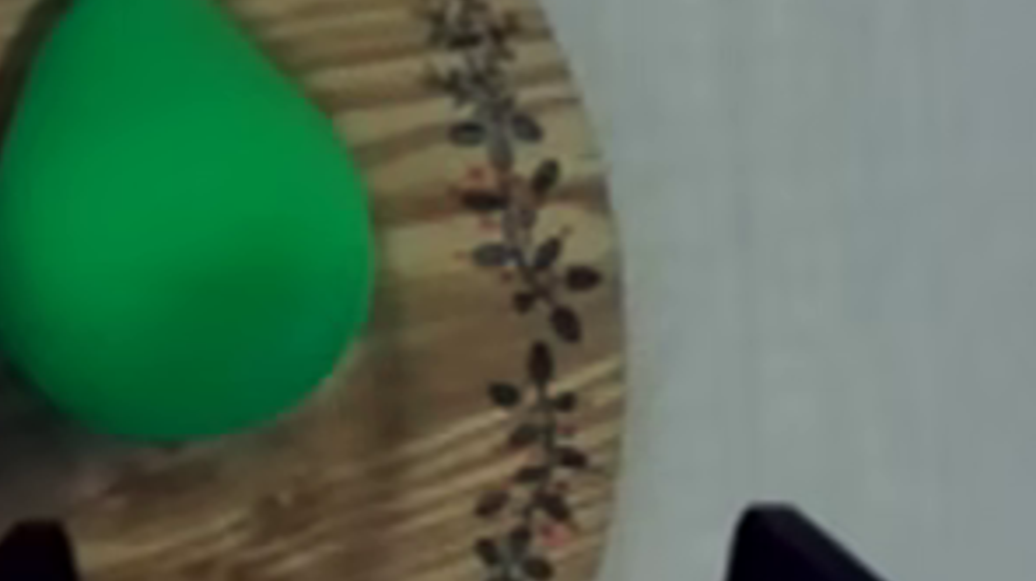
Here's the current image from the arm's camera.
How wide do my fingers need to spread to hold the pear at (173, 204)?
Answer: Around 6.7 cm across.
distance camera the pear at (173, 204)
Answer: 21.9 cm.
